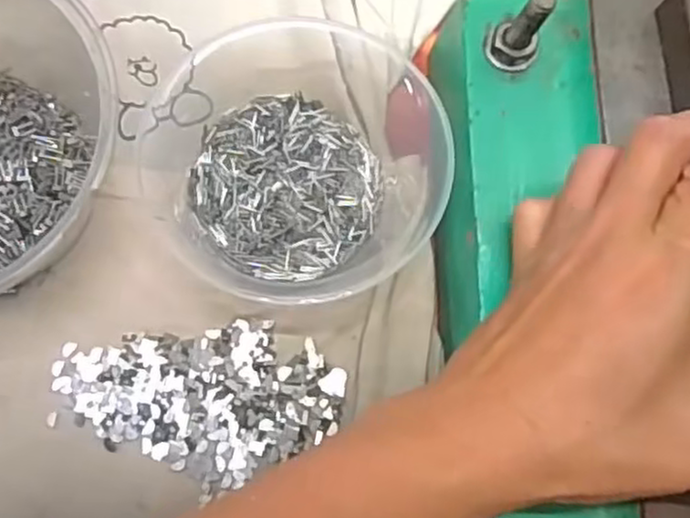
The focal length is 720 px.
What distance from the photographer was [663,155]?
0.240 meters

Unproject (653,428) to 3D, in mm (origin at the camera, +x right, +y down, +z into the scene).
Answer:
(84, 47, 219)

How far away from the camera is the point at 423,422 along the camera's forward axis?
22.6cm

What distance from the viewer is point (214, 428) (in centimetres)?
29.5

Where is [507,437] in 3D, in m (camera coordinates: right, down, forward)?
(0.045, 0.051, 0.216)

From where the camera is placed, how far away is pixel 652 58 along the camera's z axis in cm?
30.2

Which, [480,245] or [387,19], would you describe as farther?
[387,19]

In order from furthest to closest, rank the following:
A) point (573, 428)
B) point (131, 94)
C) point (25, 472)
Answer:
point (131, 94) → point (25, 472) → point (573, 428)

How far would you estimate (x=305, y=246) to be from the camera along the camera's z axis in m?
0.311

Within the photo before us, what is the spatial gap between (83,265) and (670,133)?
230 mm

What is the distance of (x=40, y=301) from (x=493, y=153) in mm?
200

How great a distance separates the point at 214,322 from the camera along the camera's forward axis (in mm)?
304

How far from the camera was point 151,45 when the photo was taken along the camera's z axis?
0.344 meters

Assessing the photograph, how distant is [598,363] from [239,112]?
7.25 inches

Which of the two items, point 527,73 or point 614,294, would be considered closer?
point 614,294

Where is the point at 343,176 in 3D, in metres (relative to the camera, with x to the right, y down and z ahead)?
(-0.002, -0.036, 0.324)

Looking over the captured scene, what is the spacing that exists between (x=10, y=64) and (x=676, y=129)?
0.272m

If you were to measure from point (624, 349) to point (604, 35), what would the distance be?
0.142 meters

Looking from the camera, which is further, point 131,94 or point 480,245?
point 131,94

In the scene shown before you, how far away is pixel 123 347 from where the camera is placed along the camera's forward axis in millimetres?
298

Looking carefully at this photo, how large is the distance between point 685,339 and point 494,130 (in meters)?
0.114

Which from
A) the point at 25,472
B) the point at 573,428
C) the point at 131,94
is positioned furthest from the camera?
the point at 131,94

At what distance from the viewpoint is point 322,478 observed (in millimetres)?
223
